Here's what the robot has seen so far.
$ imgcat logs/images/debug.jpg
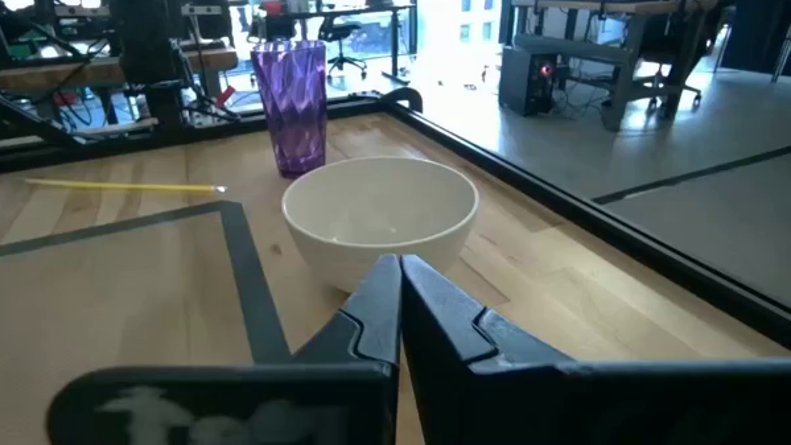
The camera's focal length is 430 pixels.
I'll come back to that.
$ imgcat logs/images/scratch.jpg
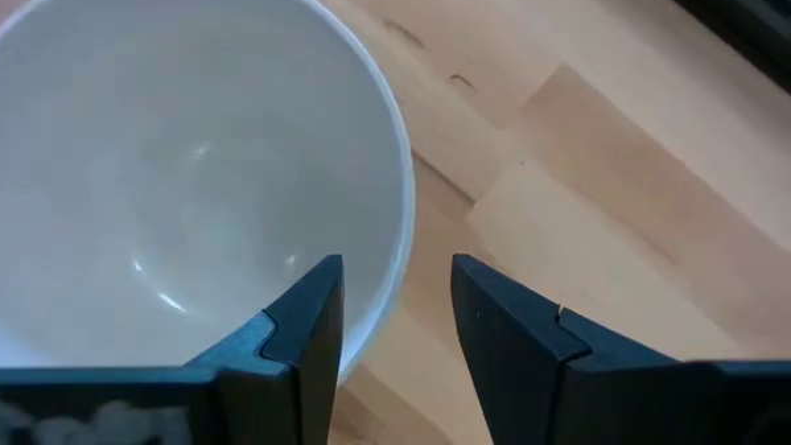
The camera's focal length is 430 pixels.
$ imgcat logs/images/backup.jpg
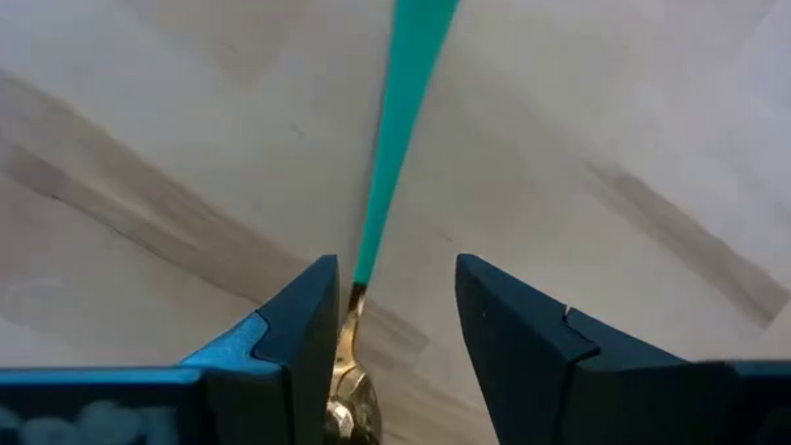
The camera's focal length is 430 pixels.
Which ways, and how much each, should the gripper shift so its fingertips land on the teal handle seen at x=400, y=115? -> Left: 0.0in, up: 1.5in, forward: 1.0in.
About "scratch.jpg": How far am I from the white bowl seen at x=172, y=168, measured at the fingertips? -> 5.2in.
